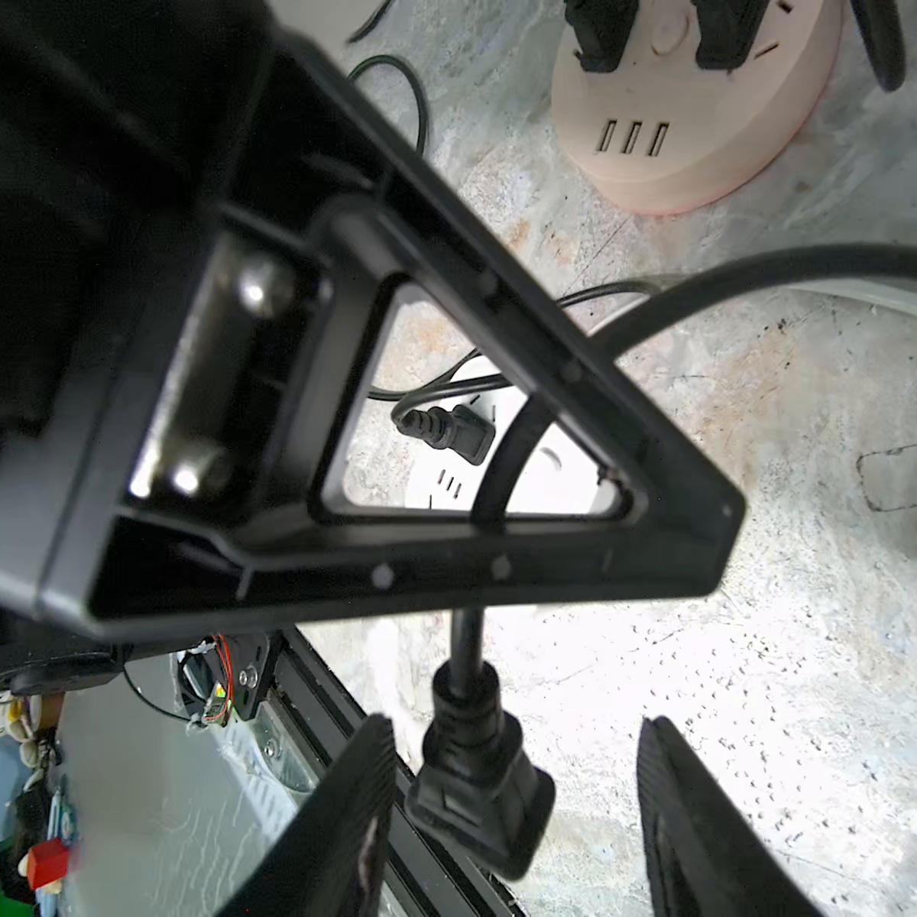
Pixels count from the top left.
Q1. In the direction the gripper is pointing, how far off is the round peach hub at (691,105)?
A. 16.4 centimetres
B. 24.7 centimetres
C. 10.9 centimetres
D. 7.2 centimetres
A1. A

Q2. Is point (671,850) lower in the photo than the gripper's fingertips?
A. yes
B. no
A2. A

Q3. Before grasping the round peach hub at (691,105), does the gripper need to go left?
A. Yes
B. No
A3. B

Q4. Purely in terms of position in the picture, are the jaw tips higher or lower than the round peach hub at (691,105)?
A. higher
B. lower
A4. B

